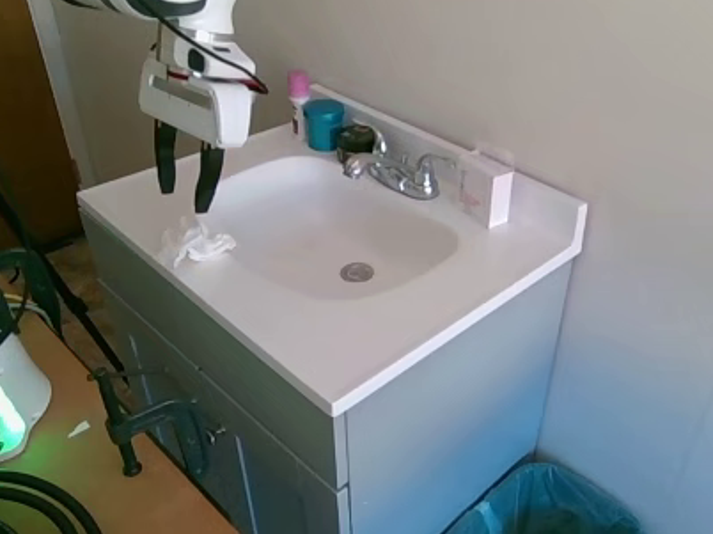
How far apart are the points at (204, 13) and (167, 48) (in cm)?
6.2
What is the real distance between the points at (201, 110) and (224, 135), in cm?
5.2
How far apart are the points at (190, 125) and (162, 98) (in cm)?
7.2
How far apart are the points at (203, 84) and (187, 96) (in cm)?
5.5
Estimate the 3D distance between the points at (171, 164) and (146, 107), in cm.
7.9
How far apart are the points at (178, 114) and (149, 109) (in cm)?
6.9
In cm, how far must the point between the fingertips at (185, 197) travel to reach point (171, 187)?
4.1
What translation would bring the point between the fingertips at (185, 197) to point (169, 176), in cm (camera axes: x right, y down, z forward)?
-2.7, -3.1, 1.7
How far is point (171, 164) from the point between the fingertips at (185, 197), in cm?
5.3
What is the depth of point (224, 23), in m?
0.828
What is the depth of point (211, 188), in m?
0.882
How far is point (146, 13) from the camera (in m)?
0.738
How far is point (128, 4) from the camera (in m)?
0.728
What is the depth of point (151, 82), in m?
0.901
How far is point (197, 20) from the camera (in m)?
0.804
